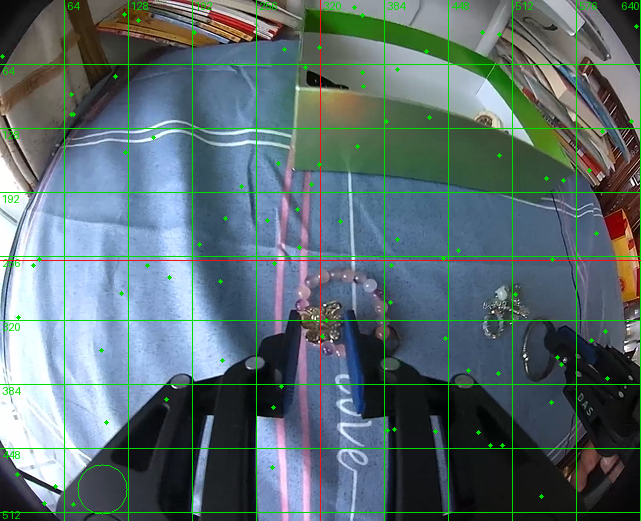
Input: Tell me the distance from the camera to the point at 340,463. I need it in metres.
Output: 0.108 meters.
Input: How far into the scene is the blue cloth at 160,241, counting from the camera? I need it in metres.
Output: 0.143 meters.
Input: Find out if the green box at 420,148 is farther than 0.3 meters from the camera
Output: No.
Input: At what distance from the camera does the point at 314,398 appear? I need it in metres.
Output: 0.123 meters.
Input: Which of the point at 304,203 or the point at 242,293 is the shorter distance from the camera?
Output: The point at 242,293.
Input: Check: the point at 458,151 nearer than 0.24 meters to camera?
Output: Yes.
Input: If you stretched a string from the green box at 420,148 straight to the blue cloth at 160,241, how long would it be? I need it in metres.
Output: 0.188 meters.
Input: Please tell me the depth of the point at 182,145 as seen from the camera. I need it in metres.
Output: 0.165 meters.
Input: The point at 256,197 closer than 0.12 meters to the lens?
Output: No.
